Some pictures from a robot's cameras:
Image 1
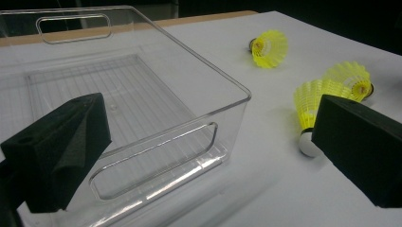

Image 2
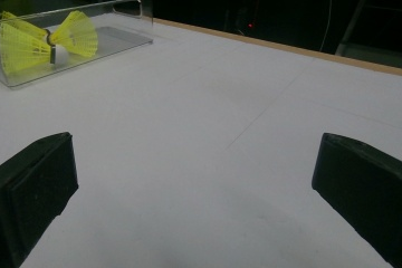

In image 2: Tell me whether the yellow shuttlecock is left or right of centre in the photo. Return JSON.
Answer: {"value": "left"}
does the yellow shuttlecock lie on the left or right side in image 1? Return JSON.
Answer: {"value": "right"}
